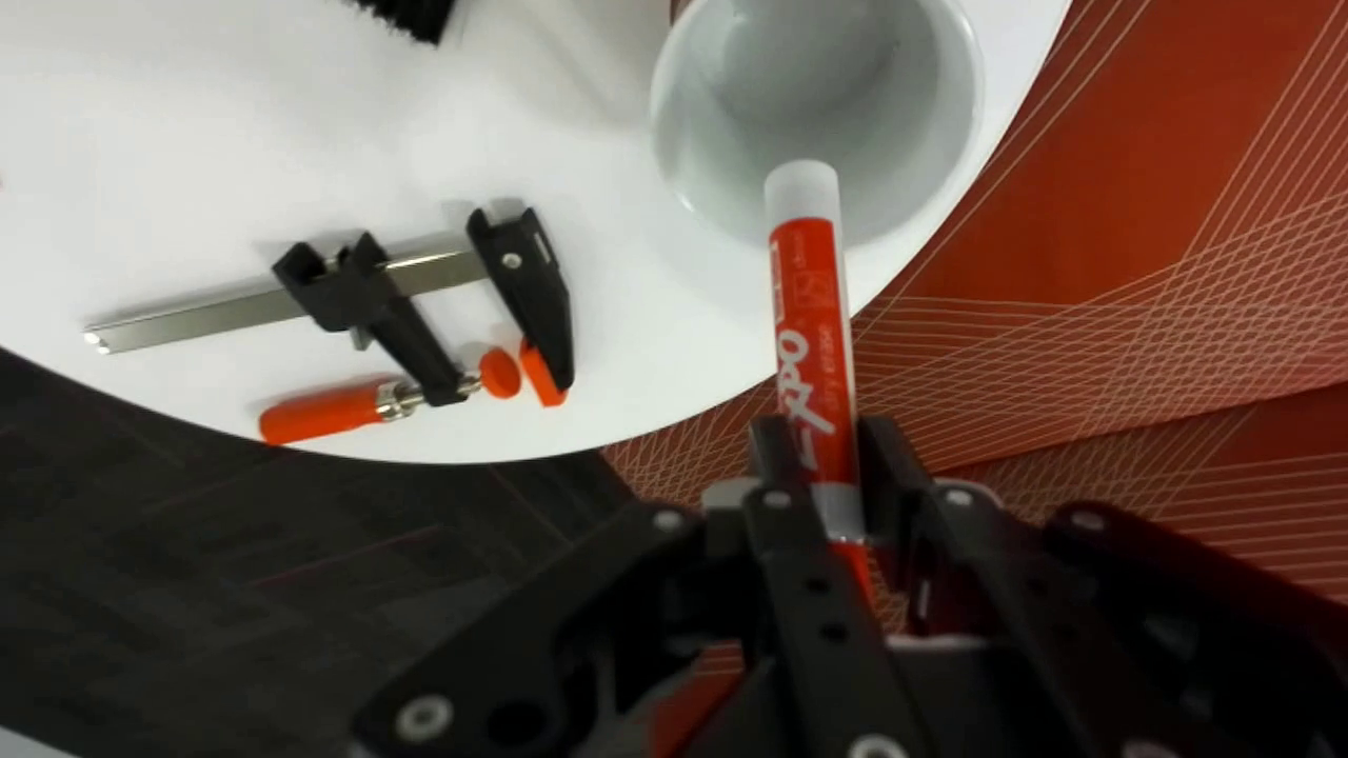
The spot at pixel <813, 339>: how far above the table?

Its height is 6 inches.

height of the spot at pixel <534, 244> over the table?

Its height is 1 inch.

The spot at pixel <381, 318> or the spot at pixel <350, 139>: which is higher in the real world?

It's the spot at pixel <381, 318>.

